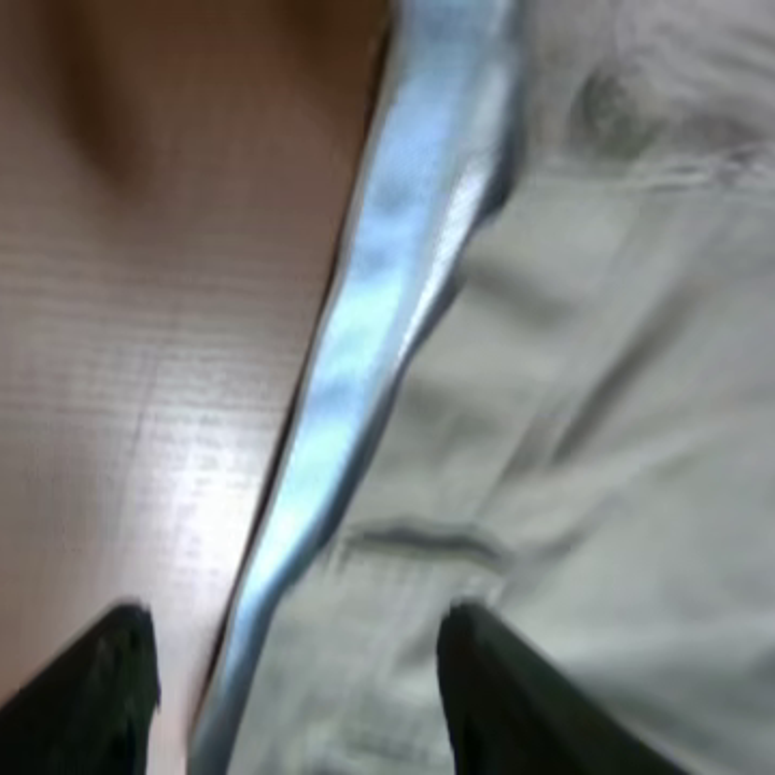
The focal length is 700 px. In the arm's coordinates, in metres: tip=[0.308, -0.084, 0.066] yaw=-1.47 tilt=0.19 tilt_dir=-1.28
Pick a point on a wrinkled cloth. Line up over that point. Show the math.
Wrinkled cloth: at (674, 472)
Where the gripper would land: (233, 398)
Gap right in the image ~ 0.124 m
Gap up in the image ~ -0.033 m
Image right, in the arm's axes = (cos(yaw), sin(yaw)) = (cos(-1.47), sin(-1.47)) = (0.101, -0.995)
Image up, in the arm's axes = (-sin(yaw), cos(yaw)) = (0.995, 0.101)
Move = gap right * image right + gap up * image up = 0.124 * (0.101, -0.995) + (-0.033) * (0.995, 0.101) = (-0.020, -0.127) m
New position = tip + move = (0.308, -0.084) + (-0.020, -0.127) = (0.288, -0.211) m
Distance to move = sqrt((-0.020)**2 + (-0.127)**2) = 0.129 m
Lined up to begin with (within 0.02 m)? 0.129 >= 0.02, so no
